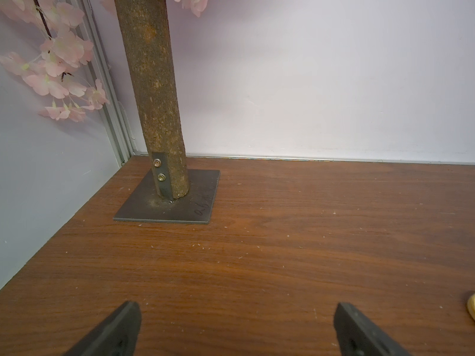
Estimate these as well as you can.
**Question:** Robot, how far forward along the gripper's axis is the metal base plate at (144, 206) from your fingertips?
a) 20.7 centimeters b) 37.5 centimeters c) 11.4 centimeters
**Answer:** a) 20.7 centimeters

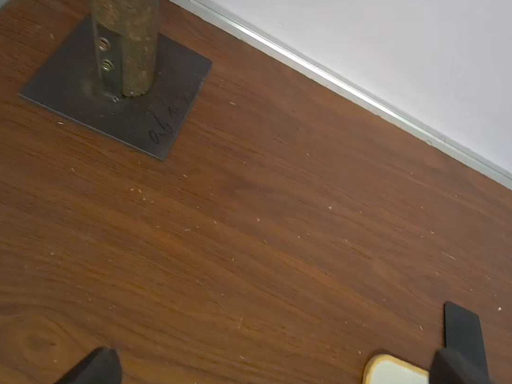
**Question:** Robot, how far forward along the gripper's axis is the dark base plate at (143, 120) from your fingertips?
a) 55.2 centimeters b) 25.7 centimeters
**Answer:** b) 25.7 centimeters

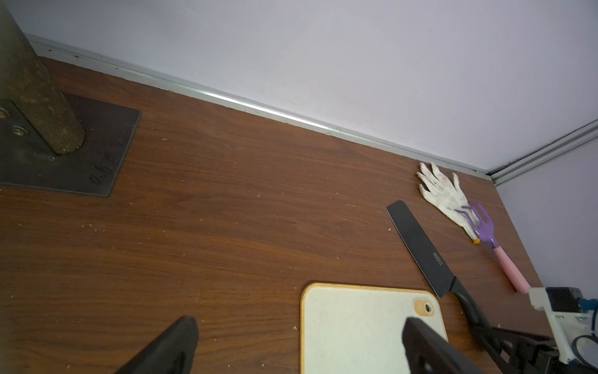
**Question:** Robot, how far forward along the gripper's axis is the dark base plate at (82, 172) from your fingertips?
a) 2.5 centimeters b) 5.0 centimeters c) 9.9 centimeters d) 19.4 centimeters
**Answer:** d) 19.4 centimeters

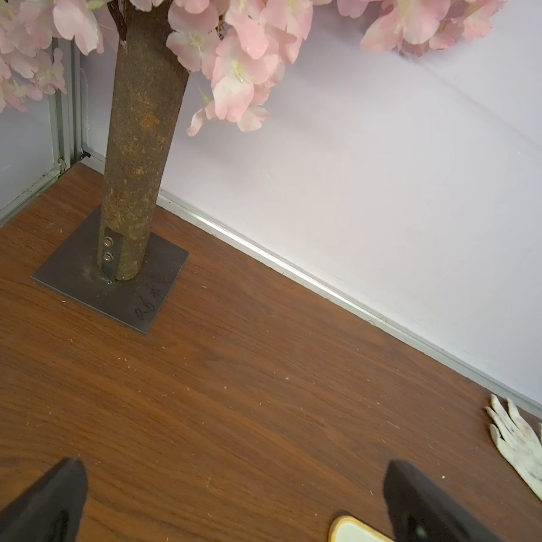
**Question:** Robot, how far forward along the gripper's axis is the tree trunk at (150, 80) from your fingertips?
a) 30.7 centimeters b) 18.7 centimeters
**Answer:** b) 18.7 centimeters

